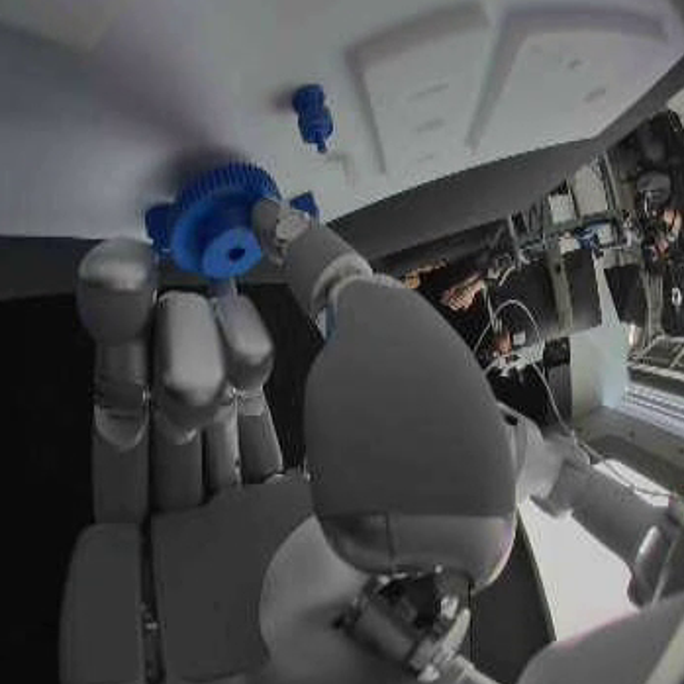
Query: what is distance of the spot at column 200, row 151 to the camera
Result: That's 9.2 centimetres.
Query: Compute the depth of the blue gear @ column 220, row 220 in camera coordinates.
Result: About 10.5 centimetres.
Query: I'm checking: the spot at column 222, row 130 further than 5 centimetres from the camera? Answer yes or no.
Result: Yes.
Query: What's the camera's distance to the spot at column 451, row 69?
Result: That's 8.2 centimetres.
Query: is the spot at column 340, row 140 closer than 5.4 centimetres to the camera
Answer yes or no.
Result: No.
